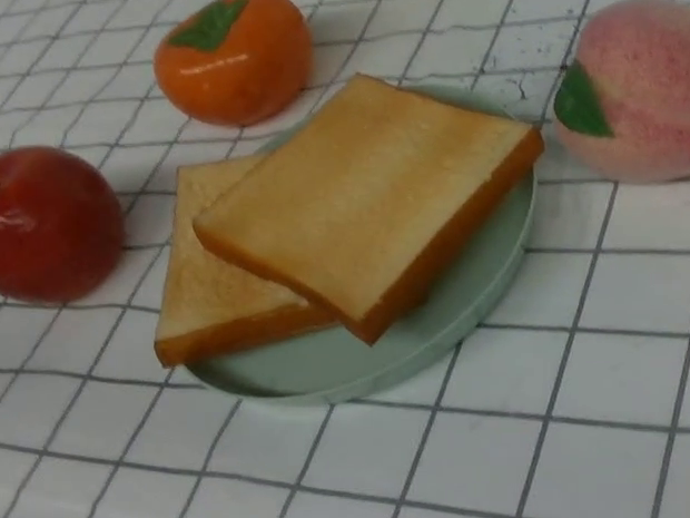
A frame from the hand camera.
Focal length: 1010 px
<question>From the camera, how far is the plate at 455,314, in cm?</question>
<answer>41.2 cm.</answer>
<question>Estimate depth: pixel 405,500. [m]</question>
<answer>0.375 m.</answer>
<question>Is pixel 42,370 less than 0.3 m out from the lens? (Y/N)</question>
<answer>N.</answer>
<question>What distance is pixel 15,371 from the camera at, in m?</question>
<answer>0.540 m.</answer>
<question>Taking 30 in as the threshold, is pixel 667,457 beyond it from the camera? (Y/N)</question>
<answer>N.</answer>
